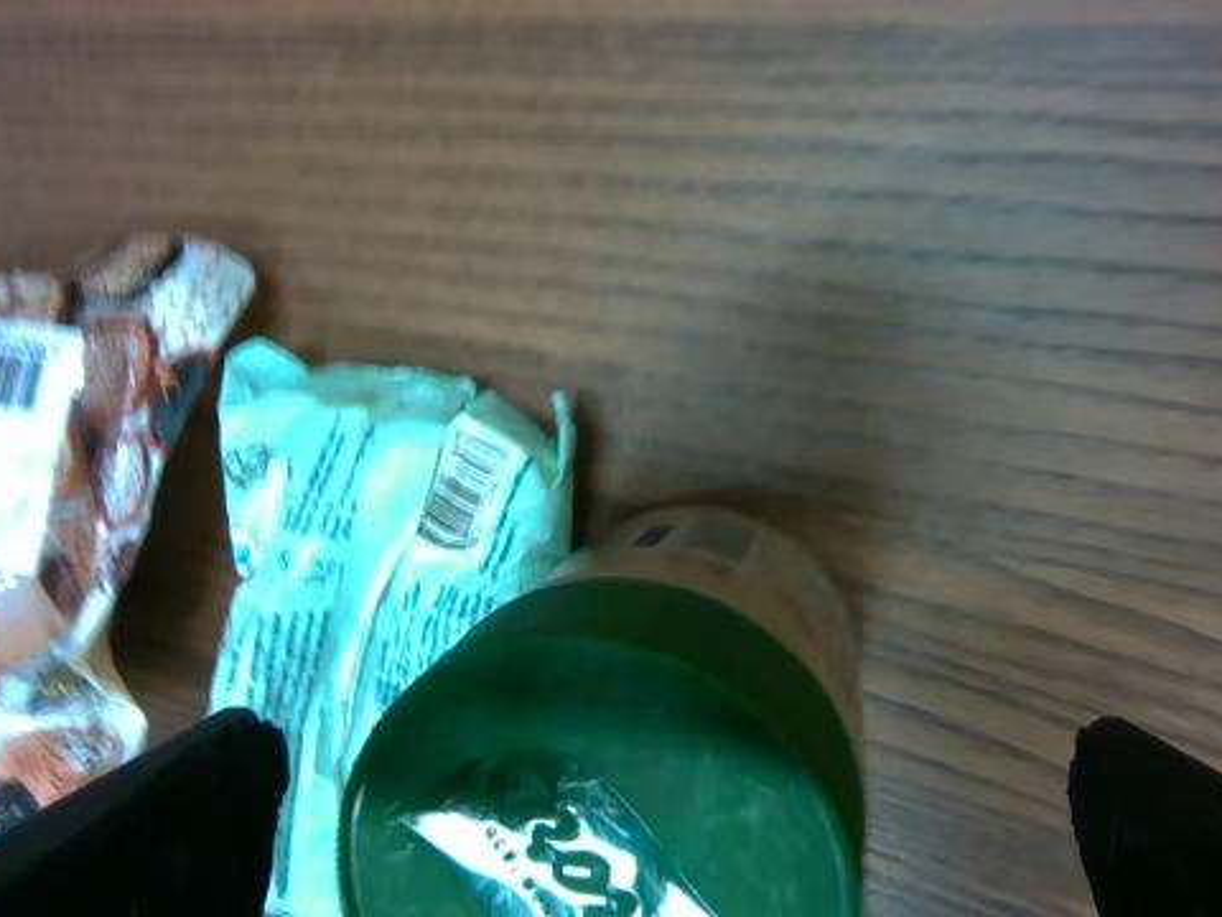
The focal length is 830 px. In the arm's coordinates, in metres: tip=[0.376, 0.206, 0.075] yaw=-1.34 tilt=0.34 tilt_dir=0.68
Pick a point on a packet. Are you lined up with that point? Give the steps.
Packet: at (372, 561)
Spot straight below the gripper: (690, 758)
Offset right in the picture ≈ -0.073 m
Offset up in the picture ≈ 0.005 m
Picture right, in the arm's axes = (cos(yaw), sin(yaw)) = (cos(-1.34), sin(-1.34)) = (0.229, -0.973)
Picture up, in the arm's axes = (-sin(yaw), cos(yaw)) = (0.973, 0.229)
Move = offset right × picture right + offset up × picture up = -0.073 × (0.229, -0.973) + 0.005 × (0.973, 0.229) = (-0.012, 0.072) m
Target = tip + move = (0.376, 0.206) + (-0.012, 0.072) = (0.364, 0.278) m
Distance to move = √((-0.012)² + 0.072²) = 0.073 m
Lined up (within 0.02 m)? 0.073 ≥ 0.02, so no
